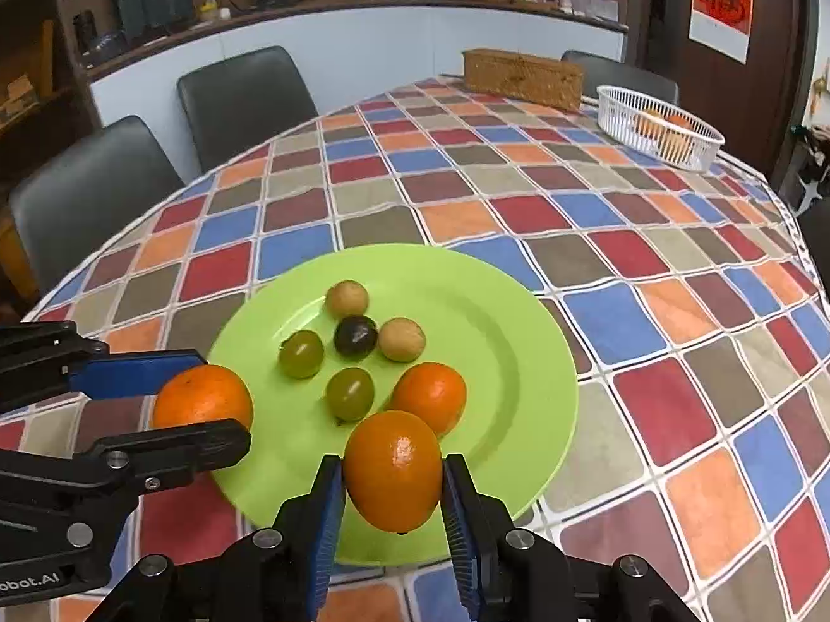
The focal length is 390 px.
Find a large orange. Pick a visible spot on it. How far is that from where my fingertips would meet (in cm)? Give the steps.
Where the fingertips would meet: at (396, 468), depth ~ 12.9 cm
Large orange: at (391, 454), depth ~ 10.9 cm
Ahead = object depth - fingertip depth = 10.9 - 12.9 = -2.0 cm
Right of the fingertips ~ -0.1 cm
Down from the fingertips ~ -1.0 cm
Distance = sqrt(ahead**2 + right**2 + down**2) = sqrt((-2.0)**2 + (-0.1)**2 + (-1.0)**2) = 2.2 cm
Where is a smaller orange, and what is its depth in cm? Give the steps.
Position in the image: (430, 391)
Opposite edges: (401, 375), (462, 412)
Apparent size = sqrt((462 - 401)**2 + (412 - 375)**2) = 71 px
Physical size ~ 3.4 cm
Distance from the camera = focal length * physical size / apparent size = 390 * 3.4 / 71 = 18.7 cm
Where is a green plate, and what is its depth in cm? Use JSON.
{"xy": [482, 322], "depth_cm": 24.7}
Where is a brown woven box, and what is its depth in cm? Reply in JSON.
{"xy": [542, 81], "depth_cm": 58.9}
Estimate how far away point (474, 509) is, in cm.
9.0
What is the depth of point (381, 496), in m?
0.109
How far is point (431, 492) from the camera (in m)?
0.112
